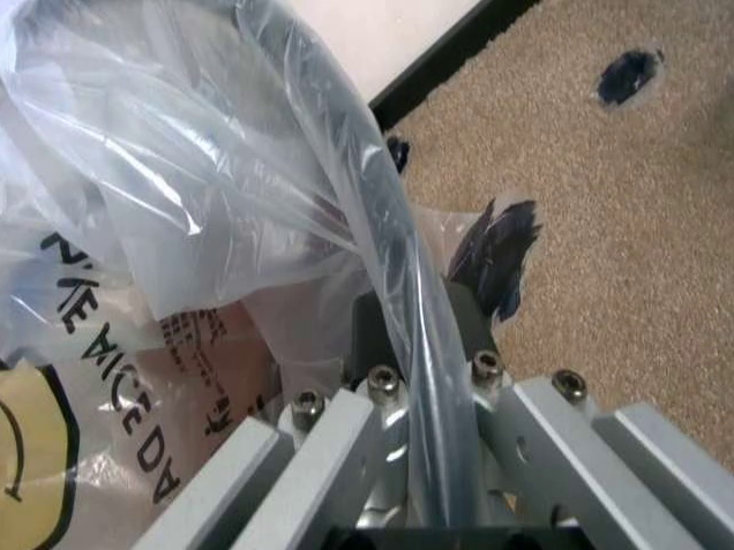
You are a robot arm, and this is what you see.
Question: What's the additional depth of point [538, 268] compared with point [645, 289]?
Answer: about 5.3 cm

Question: What's the additional depth of point [545, 306] compared with point [671, 401]?
Answer: about 6.9 cm

Question: What's the additional depth of point [726, 261] compared with point [586, 438]?
Answer: about 25.4 cm

Question: From the camera, how far is point [563, 469]?
Answer: about 6.7 cm

Question: how far apart point [726, 261] and point [586, 438]
Answer: about 37.2 cm

Question: how far is it point [645, 289] to point [563, 469]
Answer: about 35.9 cm

